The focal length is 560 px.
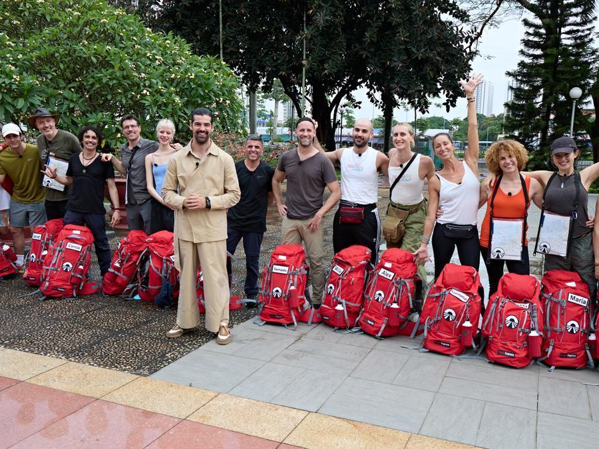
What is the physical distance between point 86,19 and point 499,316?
827cm

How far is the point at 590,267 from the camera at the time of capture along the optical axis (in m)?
4.25

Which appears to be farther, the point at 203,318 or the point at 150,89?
the point at 150,89

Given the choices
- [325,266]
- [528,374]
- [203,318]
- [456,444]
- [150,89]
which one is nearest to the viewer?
[456,444]

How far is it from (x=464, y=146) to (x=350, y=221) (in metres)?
46.6

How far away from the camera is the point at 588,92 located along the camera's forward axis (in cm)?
2213

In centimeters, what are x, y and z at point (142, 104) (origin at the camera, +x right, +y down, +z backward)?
(-266, -204, -947)

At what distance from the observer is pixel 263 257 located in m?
7.84

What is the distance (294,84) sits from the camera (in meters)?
20.6

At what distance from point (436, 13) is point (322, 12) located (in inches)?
163

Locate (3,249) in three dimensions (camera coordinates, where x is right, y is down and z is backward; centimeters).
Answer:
(-348, 29, -663)

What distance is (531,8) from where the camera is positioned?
22.9 metres

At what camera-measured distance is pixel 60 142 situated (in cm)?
631

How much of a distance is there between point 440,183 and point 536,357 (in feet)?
5.16

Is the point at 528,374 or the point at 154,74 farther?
the point at 154,74

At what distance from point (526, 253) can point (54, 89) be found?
24.9 ft

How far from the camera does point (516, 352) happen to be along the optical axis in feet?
13.2

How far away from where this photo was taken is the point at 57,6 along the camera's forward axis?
9.89m

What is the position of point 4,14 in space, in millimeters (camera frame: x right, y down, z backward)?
(-5265, -3755, -10044)

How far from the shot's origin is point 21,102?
8.22 m

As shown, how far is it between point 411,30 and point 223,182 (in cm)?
1353

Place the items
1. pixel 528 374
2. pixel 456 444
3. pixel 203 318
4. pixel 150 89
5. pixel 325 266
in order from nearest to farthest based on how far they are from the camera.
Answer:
pixel 456 444
pixel 528 374
pixel 203 318
pixel 325 266
pixel 150 89
